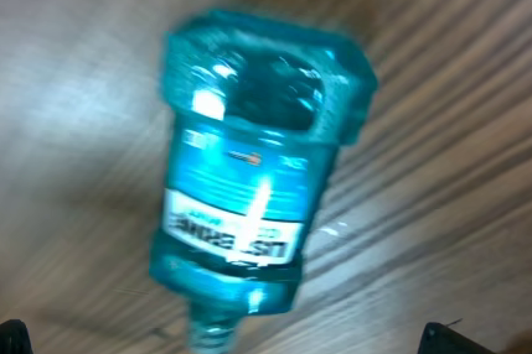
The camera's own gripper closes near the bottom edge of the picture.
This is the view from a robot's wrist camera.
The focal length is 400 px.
Give the lateral move that would center the gripper on the teal mouthwash bottle at (x=270, y=82). (Unit: mm) Roughly is fine. Tell me briefly.
Answer: Something like 16 millimeters right.
Distance from the jaw tips to the teal mouthwash bottle at (x=270, y=82) along the approach axis, in mm? Roughly is fine. Tell me briefly.
Answer: 69 millimeters more.
In the wrist-mounted camera's frame, is an up or a down shift needed to point at the teal mouthwash bottle at (x=270, y=82)? Tell me briefly.
Answer: Up, in its own frame.
